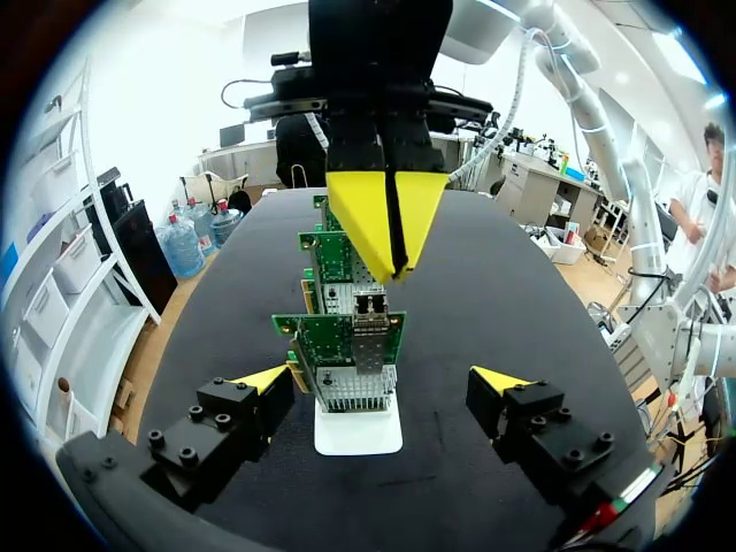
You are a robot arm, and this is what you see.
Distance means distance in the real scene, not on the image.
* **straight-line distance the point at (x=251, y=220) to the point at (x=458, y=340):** 50.8 centimetres
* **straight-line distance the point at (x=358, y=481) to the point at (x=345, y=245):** 20.1 centimetres
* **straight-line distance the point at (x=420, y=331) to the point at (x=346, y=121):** 24.6 centimetres
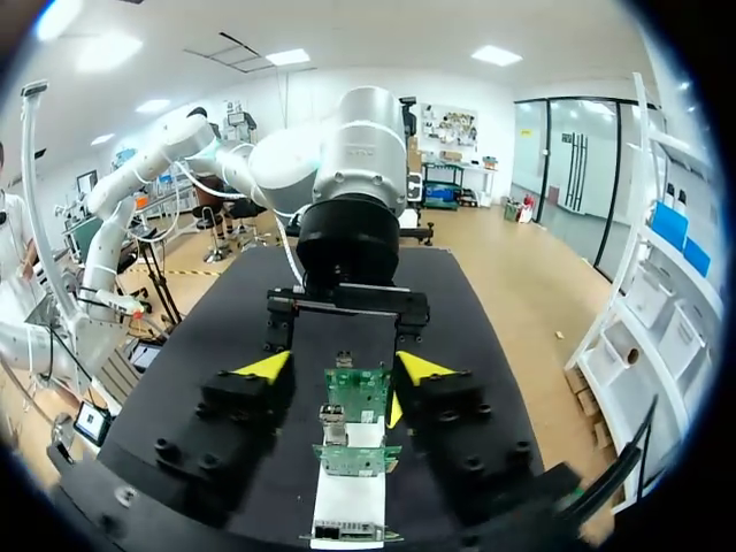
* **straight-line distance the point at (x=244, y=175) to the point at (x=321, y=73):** 392.5 centimetres
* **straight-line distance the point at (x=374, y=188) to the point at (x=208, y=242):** 324.3 centimetres
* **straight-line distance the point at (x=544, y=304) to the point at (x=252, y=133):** 445.3 centimetres
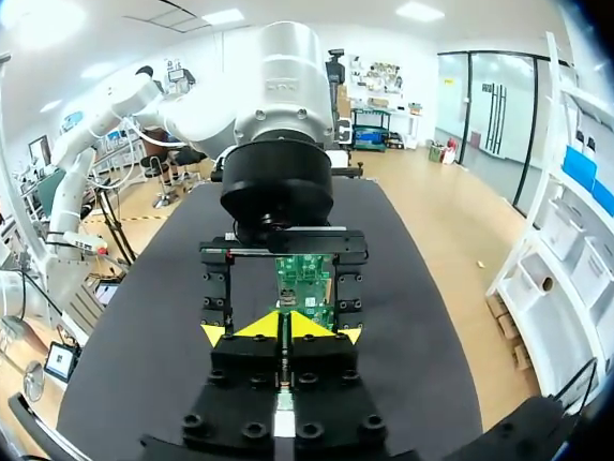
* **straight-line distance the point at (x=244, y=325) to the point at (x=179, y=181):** 286.5 centimetres
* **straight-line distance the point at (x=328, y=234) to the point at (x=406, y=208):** 210.3 centimetres
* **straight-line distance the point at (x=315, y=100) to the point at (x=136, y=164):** 505.5 centimetres
